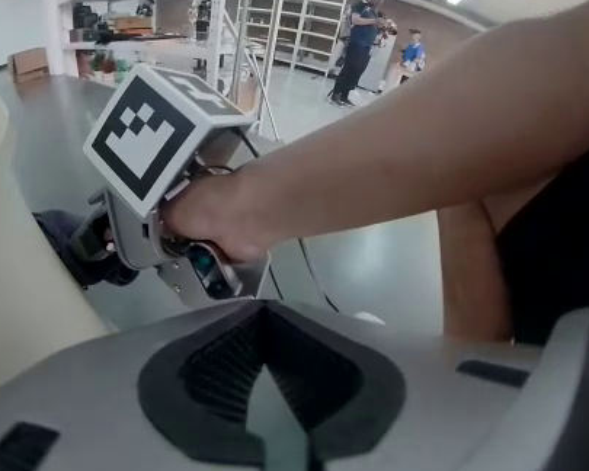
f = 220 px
- Is distance camera to point (103, 147) smaller than 5 cm? Answer in JSON.
- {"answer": false}
- How far away does the cloth seen at (63, 249) sit from the point where this was shot, in cm? No need to be exact. Answer in JSON.
- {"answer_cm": 14}
- Going by depth from the camera, is point (159, 140) the nearer one relative to point (333, 282)? Answer in JSON.
- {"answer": true}
- What distance separates point (70, 96) from the camera, in cm? No need to be exact. Answer in JSON.
- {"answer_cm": 75}
- Tell me how far into the scene point (215, 272) sits, measured from the camera. In cm, please. No need to be exact. Answer in JSON.
- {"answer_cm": 16}
